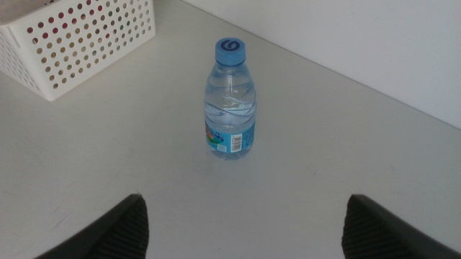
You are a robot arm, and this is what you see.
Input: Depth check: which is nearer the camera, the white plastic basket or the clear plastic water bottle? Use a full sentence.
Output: In the depth comparison of the white plastic basket and the clear plastic water bottle, the closer one is the clear plastic water bottle.
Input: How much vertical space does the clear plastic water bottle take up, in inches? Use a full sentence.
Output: As it sits, the clear plastic water bottle is 6.4 in tall.
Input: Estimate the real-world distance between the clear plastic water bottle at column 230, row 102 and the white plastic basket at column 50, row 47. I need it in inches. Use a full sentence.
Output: The actual distance between the clear plastic water bottle at column 230, row 102 and the white plastic basket at column 50, row 47 is close to 11.0 in.
